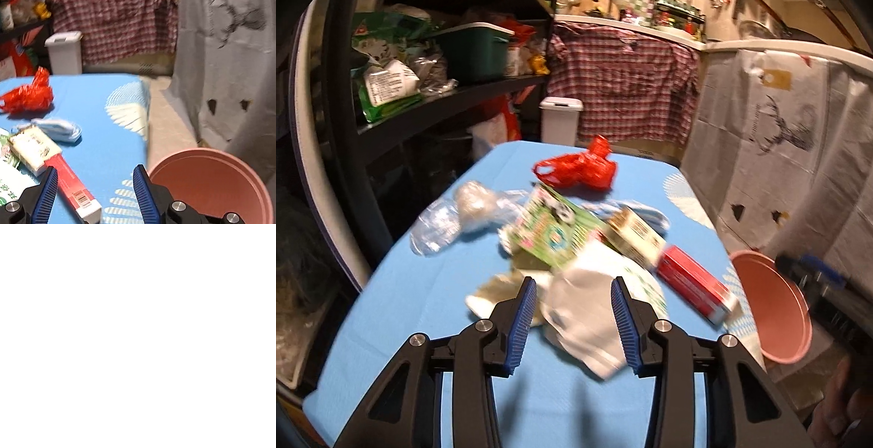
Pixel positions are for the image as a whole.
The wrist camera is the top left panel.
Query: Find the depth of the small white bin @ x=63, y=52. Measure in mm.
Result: 982 millimetres
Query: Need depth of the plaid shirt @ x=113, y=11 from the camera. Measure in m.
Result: 1.082 metres
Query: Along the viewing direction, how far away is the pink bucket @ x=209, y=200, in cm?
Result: 39.0 centimetres
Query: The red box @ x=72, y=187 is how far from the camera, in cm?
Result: 19.4 centimetres
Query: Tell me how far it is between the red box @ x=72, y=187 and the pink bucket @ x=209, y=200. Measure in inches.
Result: 13.2 inches
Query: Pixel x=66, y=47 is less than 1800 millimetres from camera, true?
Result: Yes
